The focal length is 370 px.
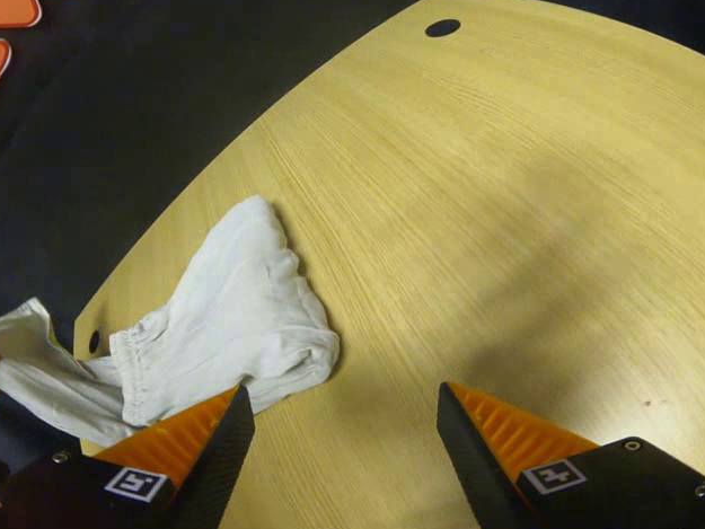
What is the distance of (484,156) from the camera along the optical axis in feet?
0.95

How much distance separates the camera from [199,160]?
549 mm

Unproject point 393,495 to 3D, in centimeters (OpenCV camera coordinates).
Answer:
(3.3, 19.9, 21.9)

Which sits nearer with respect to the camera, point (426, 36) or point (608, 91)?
point (608, 91)

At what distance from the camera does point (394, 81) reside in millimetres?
400

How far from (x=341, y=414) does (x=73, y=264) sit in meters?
0.61

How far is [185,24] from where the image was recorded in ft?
1.10

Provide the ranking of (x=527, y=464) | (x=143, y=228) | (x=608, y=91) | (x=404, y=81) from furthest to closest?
(x=143, y=228) > (x=404, y=81) > (x=608, y=91) > (x=527, y=464)

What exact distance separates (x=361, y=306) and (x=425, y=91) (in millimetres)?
279

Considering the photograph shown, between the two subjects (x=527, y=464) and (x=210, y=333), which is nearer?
(x=527, y=464)

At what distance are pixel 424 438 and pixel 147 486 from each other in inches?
8.34

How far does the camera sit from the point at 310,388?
29.9 cm

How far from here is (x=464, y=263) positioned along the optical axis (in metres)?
0.27

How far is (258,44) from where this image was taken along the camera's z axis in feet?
1.38

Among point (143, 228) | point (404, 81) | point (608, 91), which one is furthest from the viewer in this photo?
point (143, 228)

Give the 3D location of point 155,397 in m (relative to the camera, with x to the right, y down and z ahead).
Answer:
(-0.230, 0.185, 0.356)

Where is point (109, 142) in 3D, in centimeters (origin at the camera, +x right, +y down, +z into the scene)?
(-36.4, -20.2, 42.3)

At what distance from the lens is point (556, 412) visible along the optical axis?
187mm

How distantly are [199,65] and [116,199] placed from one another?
0.935ft

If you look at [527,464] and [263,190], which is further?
[263,190]

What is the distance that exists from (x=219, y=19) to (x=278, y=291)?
1.370 feet

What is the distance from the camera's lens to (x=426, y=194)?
0.31 m

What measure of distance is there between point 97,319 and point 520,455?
2.624 ft
